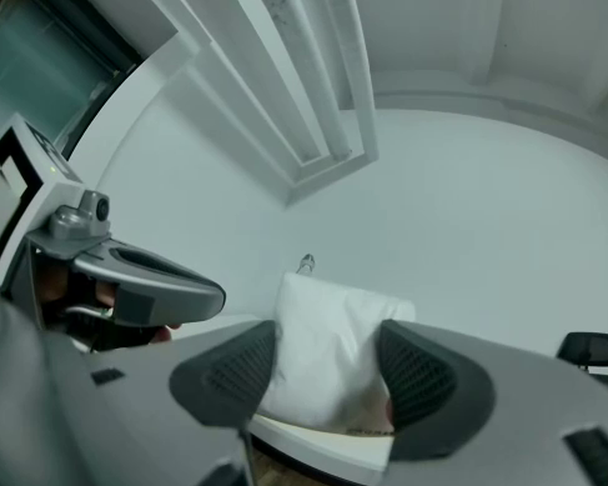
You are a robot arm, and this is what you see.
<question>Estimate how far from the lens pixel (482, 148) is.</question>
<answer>Depth: 78.3 cm.</answer>
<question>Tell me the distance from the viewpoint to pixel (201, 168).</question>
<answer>Depth: 71.7 cm.</answer>
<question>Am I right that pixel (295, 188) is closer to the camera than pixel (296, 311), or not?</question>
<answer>no</answer>
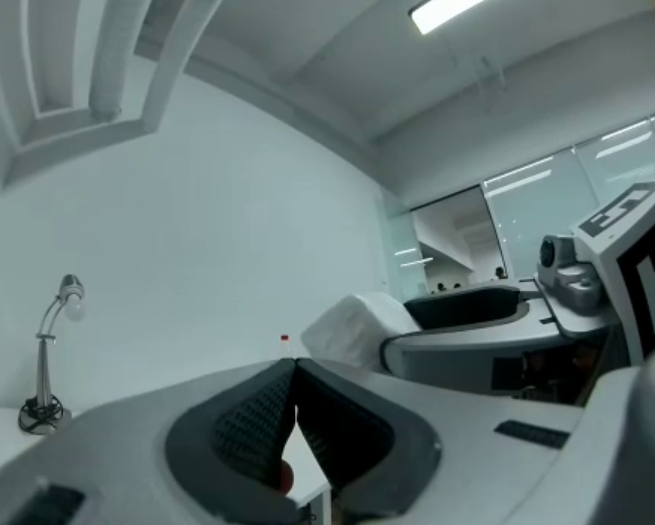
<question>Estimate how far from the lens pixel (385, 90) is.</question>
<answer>Depth: 221.7 cm.</answer>
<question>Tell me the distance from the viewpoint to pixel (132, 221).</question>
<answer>Depth: 64.0 cm.</answer>
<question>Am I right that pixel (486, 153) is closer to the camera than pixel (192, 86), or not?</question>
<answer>no</answer>
